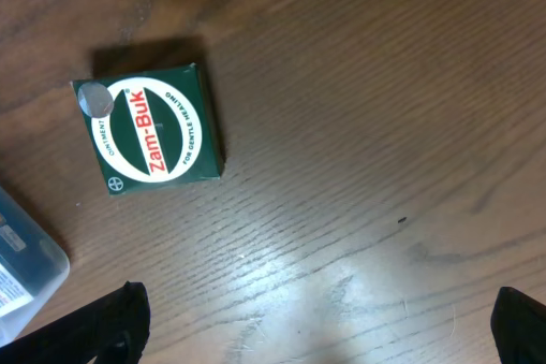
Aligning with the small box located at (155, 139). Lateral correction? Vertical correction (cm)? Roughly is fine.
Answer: Left: 9 cm and up: 2 cm.
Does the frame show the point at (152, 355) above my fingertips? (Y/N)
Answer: N.
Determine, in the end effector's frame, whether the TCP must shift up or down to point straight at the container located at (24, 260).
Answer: Down.
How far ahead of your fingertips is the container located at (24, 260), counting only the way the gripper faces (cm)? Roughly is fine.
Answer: About 9 cm.
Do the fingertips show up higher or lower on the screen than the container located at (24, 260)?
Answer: Lower.
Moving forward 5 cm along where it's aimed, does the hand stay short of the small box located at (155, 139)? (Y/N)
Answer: Y.
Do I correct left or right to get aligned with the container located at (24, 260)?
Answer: Left.
